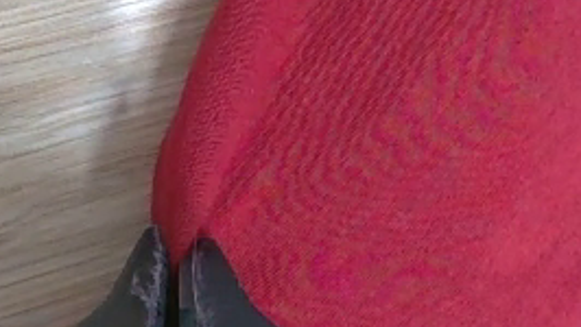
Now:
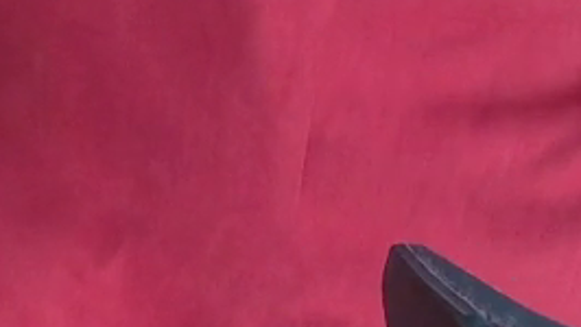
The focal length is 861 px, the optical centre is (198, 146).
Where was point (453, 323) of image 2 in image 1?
on the gripper
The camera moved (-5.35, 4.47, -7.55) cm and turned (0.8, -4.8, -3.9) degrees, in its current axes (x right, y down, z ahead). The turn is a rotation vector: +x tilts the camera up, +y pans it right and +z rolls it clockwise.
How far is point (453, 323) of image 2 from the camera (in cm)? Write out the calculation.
In image 1: it moves with the camera, so can't triangulate
Depth ≈ 11.1 cm
